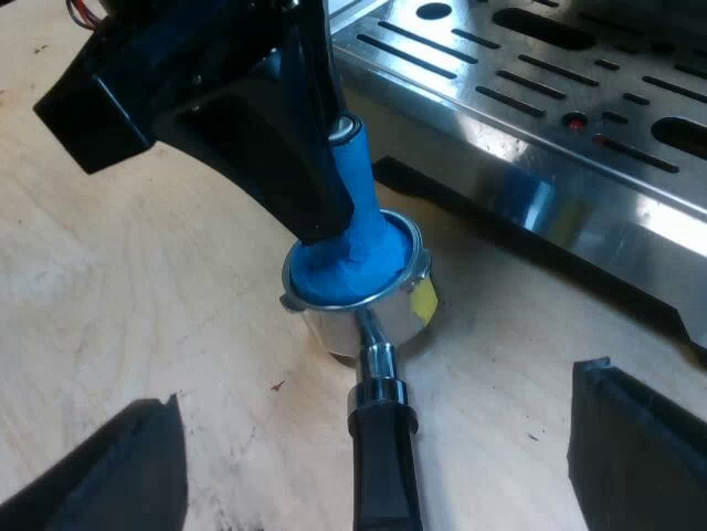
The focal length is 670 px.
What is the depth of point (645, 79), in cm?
29.8
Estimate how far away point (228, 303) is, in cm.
31.7
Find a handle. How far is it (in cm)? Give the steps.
Location: (387, 506)
Edges: (355, 468), (413, 465)
Span in the image = √((413 − 355)² + (468 − 465)²) = 58 px
Real span ≈ 2.0 cm
Depth = focal length × real span / span in the image = 670 × 2.0 / 58 = 23.1 cm
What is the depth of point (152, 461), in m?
0.093
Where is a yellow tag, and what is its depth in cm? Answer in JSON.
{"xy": [423, 298], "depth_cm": 26.2}
